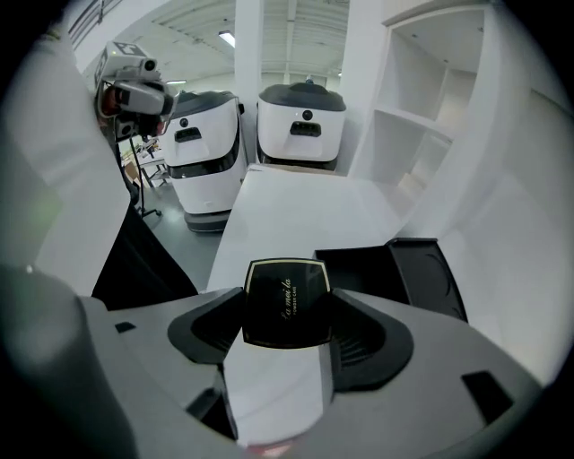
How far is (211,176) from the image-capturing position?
0.802 m

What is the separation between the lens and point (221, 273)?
215 millimetres

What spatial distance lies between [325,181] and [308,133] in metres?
0.420

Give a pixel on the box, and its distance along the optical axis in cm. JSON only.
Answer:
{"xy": [395, 268], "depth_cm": 17.2}

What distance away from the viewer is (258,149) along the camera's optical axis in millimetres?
786

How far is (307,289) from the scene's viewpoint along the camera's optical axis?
0.320ft

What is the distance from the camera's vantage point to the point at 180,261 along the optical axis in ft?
3.145

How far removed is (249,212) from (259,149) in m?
0.649

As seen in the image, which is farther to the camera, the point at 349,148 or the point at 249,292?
the point at 349,148

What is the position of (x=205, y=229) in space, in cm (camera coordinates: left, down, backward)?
(72.5, 2.2, -107.0)

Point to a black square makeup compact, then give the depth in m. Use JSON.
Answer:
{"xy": [285, 301], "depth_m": 0.094}

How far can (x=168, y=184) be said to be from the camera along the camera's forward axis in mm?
1739

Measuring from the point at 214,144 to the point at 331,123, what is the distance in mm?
686

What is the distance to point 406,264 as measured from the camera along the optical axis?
171 mm

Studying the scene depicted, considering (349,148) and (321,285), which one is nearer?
(321,285)

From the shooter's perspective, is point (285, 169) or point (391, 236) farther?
point (285, 169)

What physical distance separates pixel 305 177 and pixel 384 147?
28.0 centimetres

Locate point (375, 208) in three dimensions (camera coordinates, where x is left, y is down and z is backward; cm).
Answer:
(-24.9, -5.2, -35.2)

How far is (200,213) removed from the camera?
101.6cm
